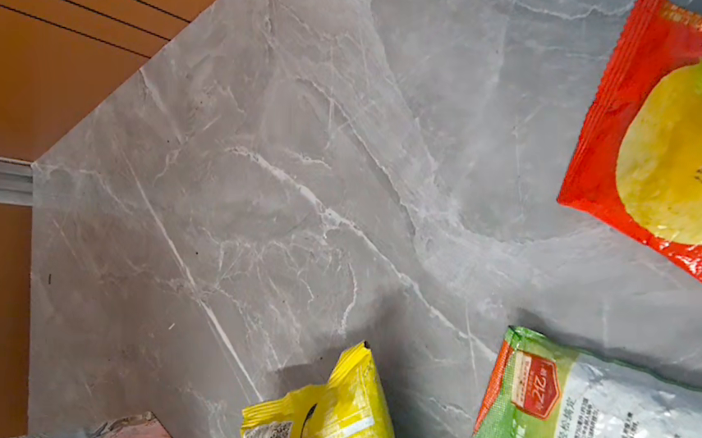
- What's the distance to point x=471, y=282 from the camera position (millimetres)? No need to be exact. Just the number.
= 267
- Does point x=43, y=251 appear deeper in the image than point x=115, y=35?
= yes
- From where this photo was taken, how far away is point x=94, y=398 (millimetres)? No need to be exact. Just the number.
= 584
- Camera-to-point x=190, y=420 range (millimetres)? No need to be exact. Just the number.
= 447
